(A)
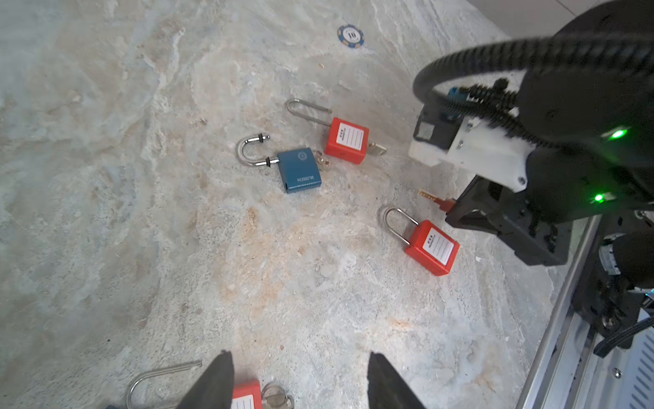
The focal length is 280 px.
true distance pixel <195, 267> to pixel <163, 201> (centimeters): 7.1
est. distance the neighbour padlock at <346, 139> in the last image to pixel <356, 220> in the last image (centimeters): 8.9
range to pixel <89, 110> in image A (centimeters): 27.2
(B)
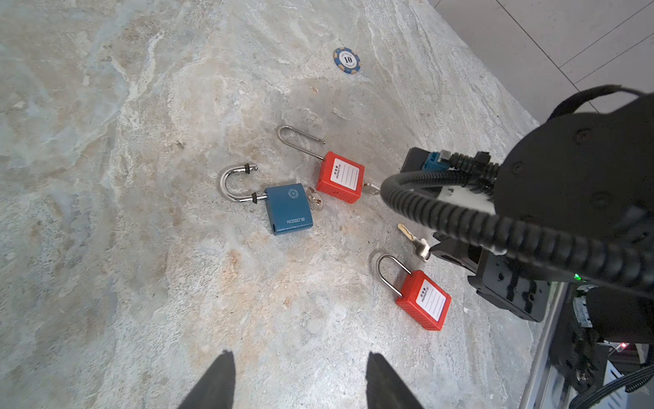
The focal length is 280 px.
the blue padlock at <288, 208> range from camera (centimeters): 26.8
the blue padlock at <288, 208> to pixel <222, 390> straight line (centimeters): 20.2
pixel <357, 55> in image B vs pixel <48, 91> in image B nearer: pixel <48, 91> in image B
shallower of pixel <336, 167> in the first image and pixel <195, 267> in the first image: pixel <195, 267> in the first image
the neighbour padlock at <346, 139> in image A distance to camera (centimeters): 32.9
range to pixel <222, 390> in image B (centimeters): 7.1
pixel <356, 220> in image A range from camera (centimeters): 32.0
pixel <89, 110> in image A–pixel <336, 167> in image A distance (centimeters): 27.4
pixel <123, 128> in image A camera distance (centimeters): 27.6
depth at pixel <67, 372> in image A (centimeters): 19.9
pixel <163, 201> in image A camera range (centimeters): 26.4
